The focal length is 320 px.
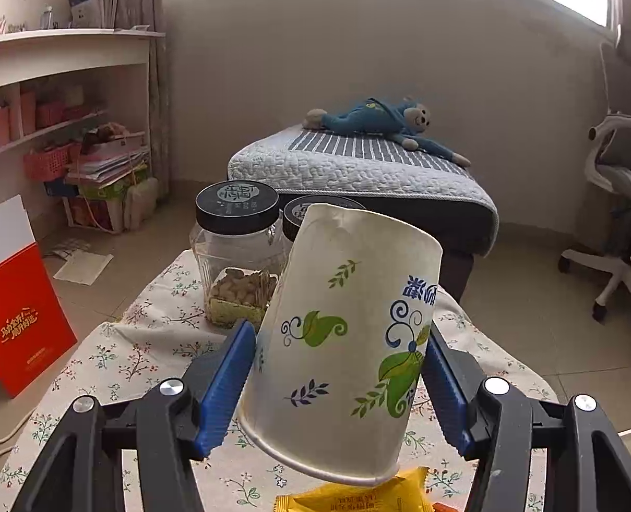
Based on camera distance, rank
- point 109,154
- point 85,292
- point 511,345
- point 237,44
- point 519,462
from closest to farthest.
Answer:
point 519,462 < point 511,345 < point 85,292 < point 109,154 < point 237,44

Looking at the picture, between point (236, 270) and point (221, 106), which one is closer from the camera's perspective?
point (236, 270)

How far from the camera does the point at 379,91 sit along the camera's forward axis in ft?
3.395

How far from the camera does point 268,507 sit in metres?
0.211

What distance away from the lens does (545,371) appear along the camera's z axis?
63.7 cm

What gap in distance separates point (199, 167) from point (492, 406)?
1398 mm

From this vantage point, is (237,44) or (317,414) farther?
(237,44)

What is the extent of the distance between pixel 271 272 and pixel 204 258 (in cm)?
7.5

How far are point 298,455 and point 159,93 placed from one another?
53.86 inches

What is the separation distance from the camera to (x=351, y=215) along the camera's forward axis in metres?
0.094

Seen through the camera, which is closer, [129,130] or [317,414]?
[317,414]

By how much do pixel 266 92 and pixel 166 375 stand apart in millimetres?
1074

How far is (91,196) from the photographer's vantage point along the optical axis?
3.154 ft

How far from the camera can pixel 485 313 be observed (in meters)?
0.835

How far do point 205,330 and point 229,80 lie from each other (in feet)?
3.452

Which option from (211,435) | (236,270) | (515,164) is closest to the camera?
(211,435)

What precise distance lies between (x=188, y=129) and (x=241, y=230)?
1.120m

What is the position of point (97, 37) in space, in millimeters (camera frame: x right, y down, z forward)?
(-666, -636, 622)

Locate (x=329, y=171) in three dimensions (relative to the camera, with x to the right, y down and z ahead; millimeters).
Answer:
(25, -163, 609)

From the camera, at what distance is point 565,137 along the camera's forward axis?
964 millimetres

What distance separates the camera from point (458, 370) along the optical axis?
8.3cm

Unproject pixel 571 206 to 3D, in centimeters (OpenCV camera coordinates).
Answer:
(115.2, -21.6, 110.3)

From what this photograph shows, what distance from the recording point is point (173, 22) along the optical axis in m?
0.959
